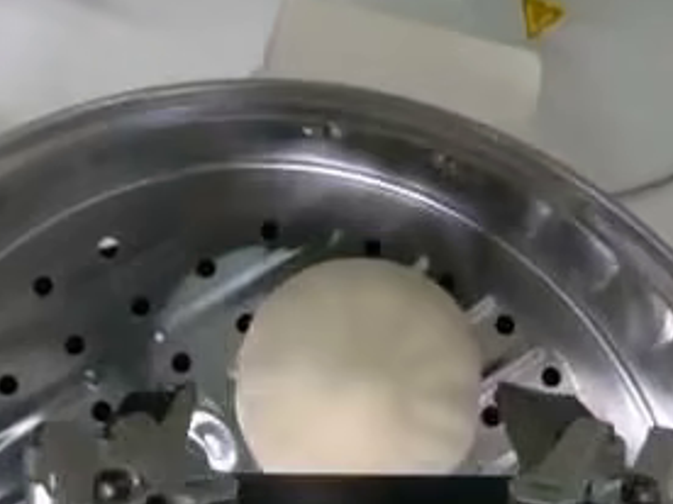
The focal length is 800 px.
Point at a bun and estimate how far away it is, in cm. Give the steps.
Pixel: (352, 376)
Endpoints: (235, 366), (481, 366)
Apparent span = 481 - 235 = 246 px
Physical span ~ 7.6 cm
Distance = focal length * physical span / apparent span = 800 * 7.6 / 246 = 24.7 cm
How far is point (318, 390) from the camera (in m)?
0.240
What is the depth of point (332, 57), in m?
0.235
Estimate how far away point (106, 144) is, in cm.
24.1
